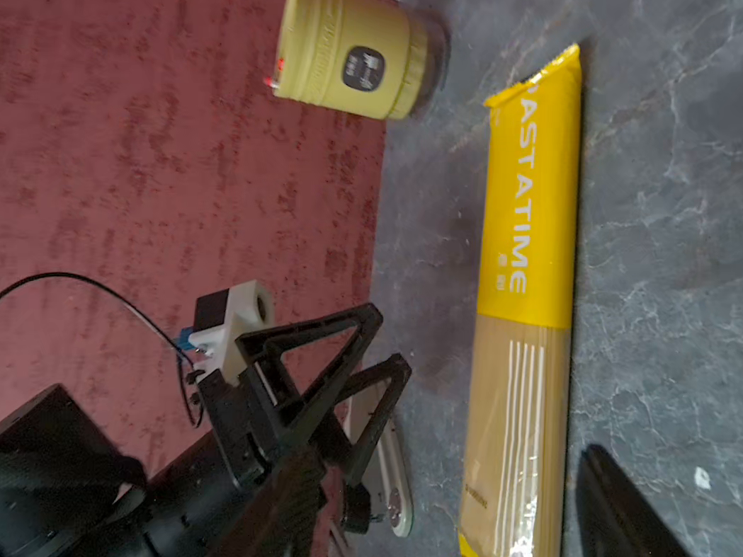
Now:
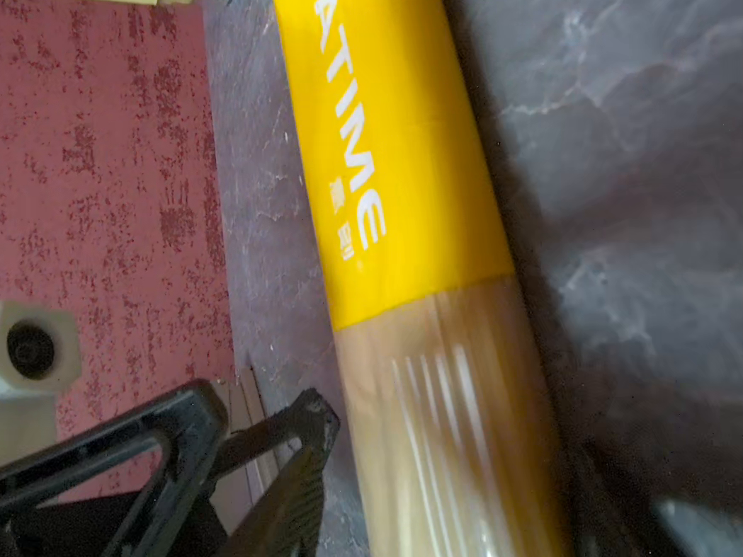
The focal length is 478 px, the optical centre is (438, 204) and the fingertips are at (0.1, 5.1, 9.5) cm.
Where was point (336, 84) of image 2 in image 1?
[517, 217]
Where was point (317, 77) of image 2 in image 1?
[507, 208]
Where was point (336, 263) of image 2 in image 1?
[491, 288]
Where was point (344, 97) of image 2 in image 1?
[520, 226]
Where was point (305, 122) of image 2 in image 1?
[491, 222]
